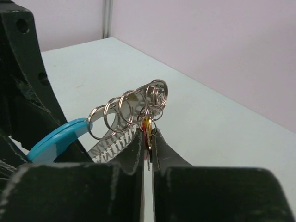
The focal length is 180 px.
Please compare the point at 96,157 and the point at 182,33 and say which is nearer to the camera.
The point at 96,157

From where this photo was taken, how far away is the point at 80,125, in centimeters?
11.5 centimetres

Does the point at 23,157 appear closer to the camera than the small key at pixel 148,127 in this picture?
Yep

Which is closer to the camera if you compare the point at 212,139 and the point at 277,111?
The point at 212,139

